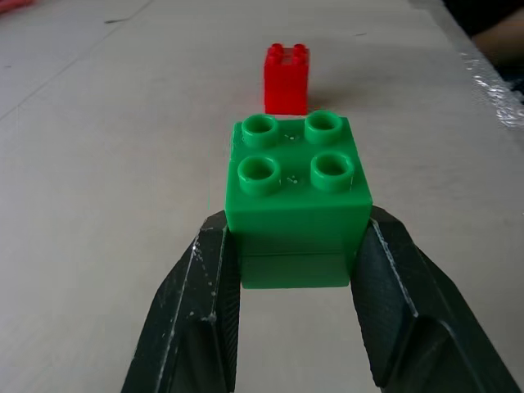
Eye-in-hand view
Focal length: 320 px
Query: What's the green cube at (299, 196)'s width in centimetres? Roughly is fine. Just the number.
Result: 3
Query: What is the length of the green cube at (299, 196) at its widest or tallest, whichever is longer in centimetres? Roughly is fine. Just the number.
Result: 5
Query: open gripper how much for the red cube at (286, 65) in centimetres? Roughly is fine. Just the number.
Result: 3
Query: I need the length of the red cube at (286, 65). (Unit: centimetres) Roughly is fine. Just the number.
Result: 5
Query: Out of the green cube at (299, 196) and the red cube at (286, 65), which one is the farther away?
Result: red cube
